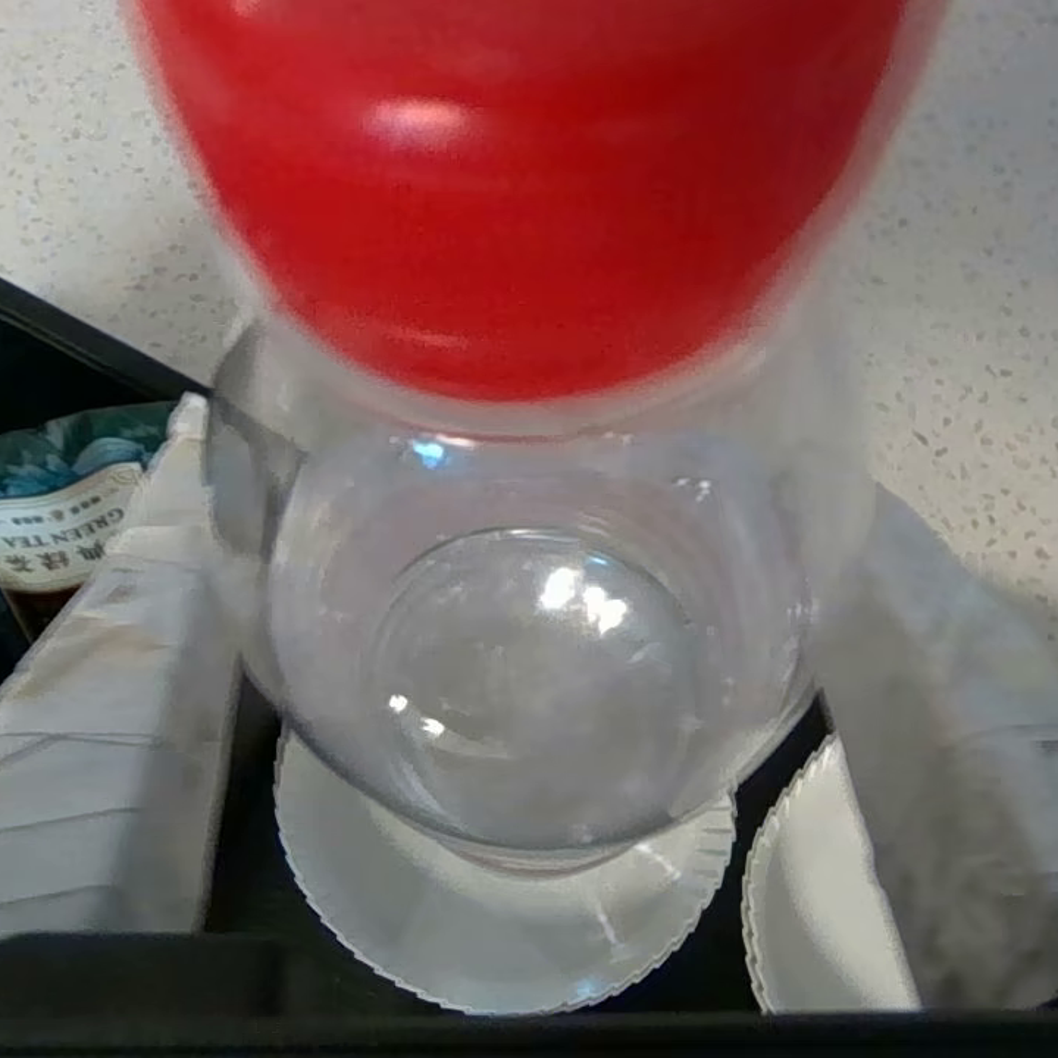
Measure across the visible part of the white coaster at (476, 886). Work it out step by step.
Actual size ≈ 9.0 cm
Edge pixels: (287, 858), (699, 919)
Apparent size = √((699 − 287)² + (919 − 858)²) = 416 px
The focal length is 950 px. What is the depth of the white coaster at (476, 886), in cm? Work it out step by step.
Distance = focal length × actual size / apparent size = 950 × 9.0 / 416 = 20.6 cm
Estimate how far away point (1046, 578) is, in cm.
23.6
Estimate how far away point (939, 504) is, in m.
0.248
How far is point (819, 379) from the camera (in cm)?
26.1
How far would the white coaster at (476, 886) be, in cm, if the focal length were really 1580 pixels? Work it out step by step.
Distance = focal length × actual size / apparent size = 1580 × 9.0 / 416 = 34.2 cm
